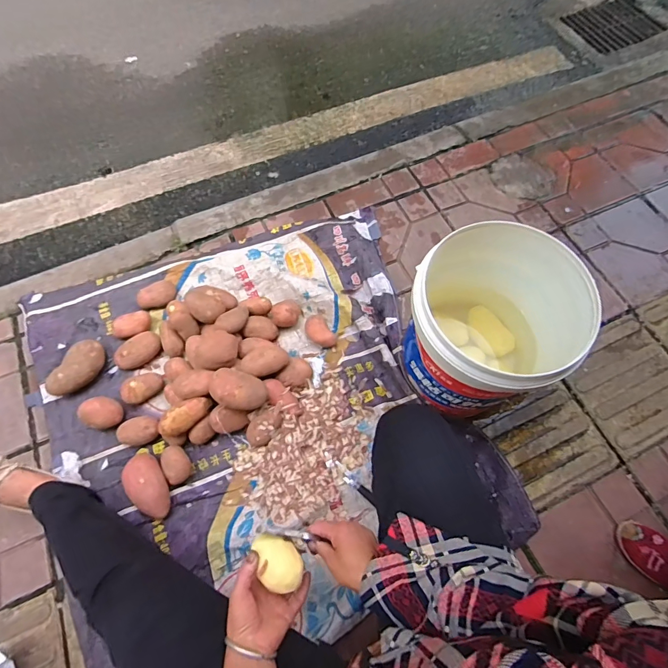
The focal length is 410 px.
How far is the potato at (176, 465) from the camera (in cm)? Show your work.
Edge pixels: (166, 446), (184, 482)
Real size ≈ 9.0 cm
Size in the image = √((184 - 166)² + (482 - 446)²) = 40 px
Distance = focal length × real size / size in the image = 410 × 9.0 / 40 = 92.2 cm
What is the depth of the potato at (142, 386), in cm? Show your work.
Edge pixels: (120, 397), (163, 379)
Real size ≈ 11.1 cm
Size in the image = √((163 - 120)² + (397 - 379)²) = 47 px
Distance = focal length × real size / size in the image = 410 × 11.1 / 47 = 96.8 cm
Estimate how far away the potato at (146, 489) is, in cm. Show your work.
Edge pixels: (135, 454), (163, 519)
Real size ≈ 15.4 cm
Size in the image = √((163 - 135)² + (519 - 454)²) = 71 px
Distance = focal length × real size / size in the image = 410 × 15.4 / 71 = 88.9 cm
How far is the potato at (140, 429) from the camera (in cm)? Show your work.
Edge pixels: (115, 431), (159, 431)
Real size ≈ 10.0 cm
Size in the image = 159 - 115 = 44 px
Distance = focal length × real size / size in the image = 410 × 10.0 / 44 = 93.2 cm
